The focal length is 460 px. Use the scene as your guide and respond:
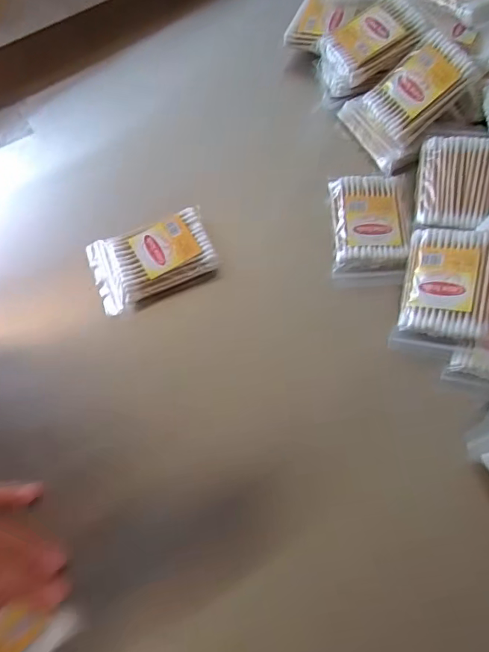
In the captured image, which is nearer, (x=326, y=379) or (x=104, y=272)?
(x=104, y=272)

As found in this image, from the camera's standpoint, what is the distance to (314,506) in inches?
27.90

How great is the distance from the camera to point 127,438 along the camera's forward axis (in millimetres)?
676

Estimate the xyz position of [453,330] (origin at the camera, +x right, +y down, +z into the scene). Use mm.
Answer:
(140, 3, 309)

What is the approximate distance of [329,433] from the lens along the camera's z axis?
2.422 ft

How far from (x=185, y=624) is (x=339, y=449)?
0.327m

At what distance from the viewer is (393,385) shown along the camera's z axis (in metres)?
0.719

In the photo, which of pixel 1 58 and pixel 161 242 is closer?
pixel 161 242

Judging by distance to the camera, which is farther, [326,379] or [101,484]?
[326,379]

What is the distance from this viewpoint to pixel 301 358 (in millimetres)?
733

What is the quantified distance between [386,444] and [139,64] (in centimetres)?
70.2

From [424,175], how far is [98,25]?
360mm

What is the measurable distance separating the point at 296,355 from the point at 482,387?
42.3 cm

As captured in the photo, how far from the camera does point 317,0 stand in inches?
16.01

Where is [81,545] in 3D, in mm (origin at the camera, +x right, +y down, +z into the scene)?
(-217, 291, 607)

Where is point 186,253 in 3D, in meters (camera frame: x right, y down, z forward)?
(-0.043, -0.053, 0.339)

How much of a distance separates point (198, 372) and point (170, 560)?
0.882 feet

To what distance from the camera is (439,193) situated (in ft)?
1.163

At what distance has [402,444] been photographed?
28.59 inches

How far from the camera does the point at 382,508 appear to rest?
0.696 meters

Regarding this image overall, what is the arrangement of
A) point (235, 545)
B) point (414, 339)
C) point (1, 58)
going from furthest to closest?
point (235, 545)
point (1, 58)
point (414, 339)

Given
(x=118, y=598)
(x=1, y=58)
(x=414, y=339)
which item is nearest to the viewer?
(x=414, y=339)

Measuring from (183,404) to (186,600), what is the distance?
266 mm
